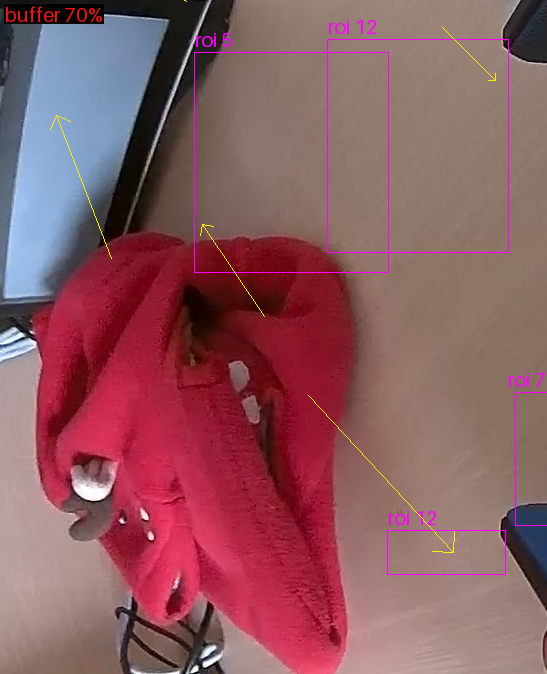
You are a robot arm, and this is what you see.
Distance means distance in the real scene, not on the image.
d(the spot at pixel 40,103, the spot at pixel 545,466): 0.360 metres
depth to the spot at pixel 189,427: 0.304 metres
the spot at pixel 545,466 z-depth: 0.239 metres
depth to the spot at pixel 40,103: 0.407 metres
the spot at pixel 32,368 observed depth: 0.645 metres
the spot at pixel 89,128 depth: 0.443 metres
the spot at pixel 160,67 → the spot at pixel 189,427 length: 0.243 metres
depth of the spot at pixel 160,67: 0.418 metres
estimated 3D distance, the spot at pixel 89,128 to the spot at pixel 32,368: 0.286 metres
